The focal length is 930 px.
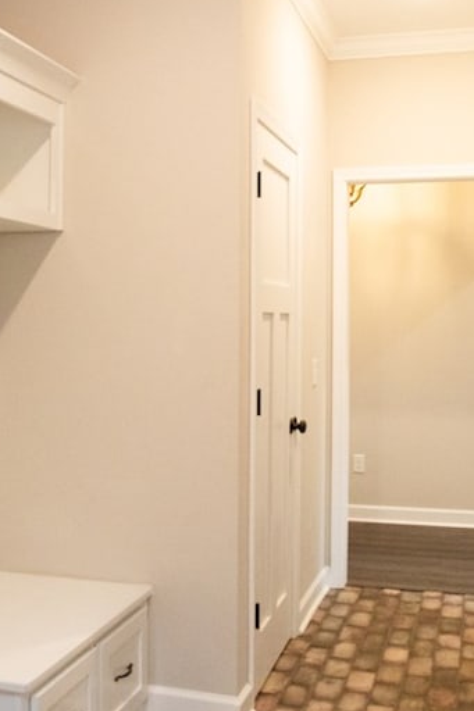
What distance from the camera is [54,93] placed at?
295 cm

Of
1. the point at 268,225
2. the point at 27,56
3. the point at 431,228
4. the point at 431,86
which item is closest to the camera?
the point at 27,56

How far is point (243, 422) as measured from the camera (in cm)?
299

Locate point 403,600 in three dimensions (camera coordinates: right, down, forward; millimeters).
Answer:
(770, 1134, 4412)

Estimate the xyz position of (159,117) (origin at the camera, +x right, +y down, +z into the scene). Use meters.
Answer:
(-0.25, -0.77, 2.96)

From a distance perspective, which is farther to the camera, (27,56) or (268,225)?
(268,225)

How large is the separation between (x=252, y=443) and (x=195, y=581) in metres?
0.48

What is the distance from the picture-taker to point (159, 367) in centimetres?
298

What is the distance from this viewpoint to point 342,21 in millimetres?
4152

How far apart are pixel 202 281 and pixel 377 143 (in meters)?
1.90

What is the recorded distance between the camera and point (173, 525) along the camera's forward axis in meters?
3.00

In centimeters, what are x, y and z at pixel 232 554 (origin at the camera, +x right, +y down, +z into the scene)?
(-1, 62, 296)

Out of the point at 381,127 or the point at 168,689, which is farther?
the point at 381,127

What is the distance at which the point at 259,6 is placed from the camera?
10.2 feet

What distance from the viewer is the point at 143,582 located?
303 centimetres

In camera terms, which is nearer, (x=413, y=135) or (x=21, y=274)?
(x=21, y=274)

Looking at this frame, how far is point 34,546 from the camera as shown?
10.3 feet

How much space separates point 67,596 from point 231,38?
71.7 inches

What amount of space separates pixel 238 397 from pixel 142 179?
77 centimetres

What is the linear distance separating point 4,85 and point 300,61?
5.11 feet

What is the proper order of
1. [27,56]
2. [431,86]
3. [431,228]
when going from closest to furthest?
[27,56] → [431,86] → [431,228]

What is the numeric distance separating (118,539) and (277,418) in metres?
0.79

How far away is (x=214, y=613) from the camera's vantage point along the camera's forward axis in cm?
298
